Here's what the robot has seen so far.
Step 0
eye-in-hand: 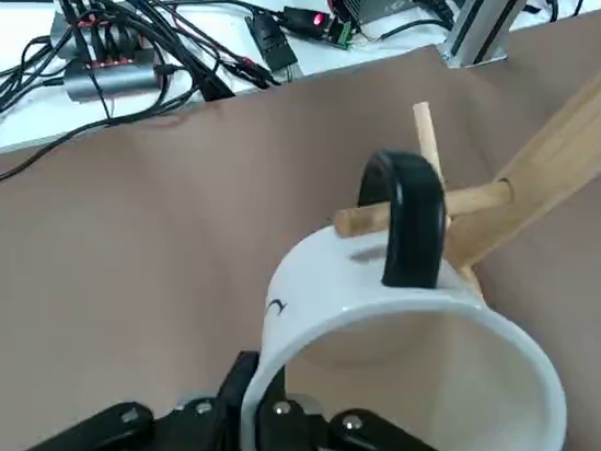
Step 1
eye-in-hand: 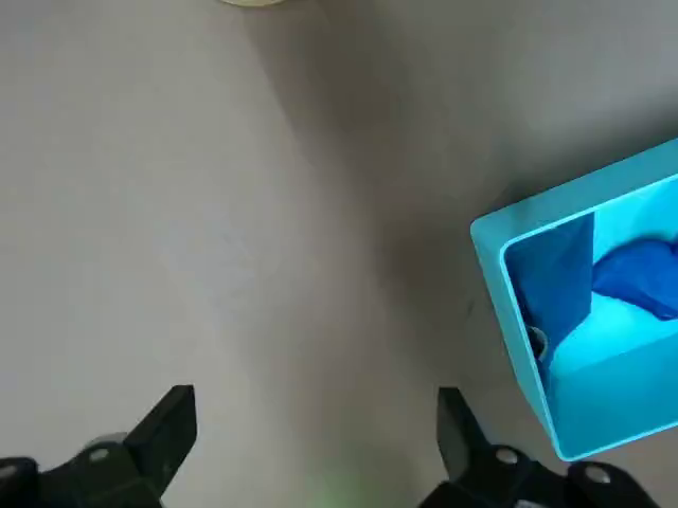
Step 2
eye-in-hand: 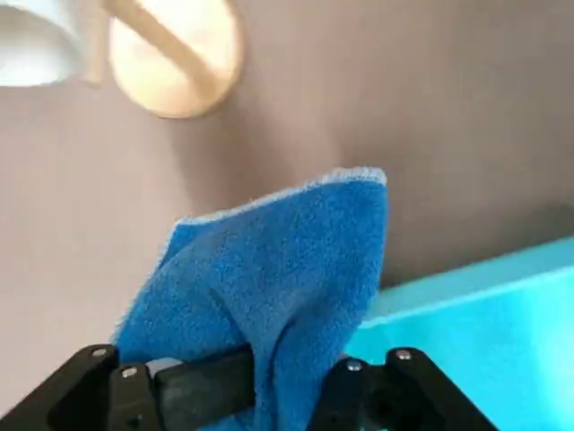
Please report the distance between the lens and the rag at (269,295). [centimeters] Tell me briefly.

Roughly 12.4 cm from the viewpoint.

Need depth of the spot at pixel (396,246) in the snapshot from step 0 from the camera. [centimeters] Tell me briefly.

Around 11.5 cm.

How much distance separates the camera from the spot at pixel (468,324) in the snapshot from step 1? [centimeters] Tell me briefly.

Roughly 45.2 cm from the viewpoint.

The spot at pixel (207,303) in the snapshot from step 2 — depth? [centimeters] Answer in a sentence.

I'd estimate 12.6 cm.

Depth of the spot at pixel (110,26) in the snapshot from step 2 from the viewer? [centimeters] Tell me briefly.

Looks like 39.1 cm.

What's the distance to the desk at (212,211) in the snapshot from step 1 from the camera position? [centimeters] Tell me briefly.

Maybe 40.3 cm.

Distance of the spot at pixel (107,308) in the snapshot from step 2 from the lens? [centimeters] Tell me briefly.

Estimated at 42.7 cm.

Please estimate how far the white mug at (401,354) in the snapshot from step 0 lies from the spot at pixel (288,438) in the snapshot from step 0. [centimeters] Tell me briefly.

roughly 11.9 cm

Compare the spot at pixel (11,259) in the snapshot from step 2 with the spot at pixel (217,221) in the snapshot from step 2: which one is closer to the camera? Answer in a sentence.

The spot at pixel (217,221) in the snapshot from step 2 is closer to the camera.

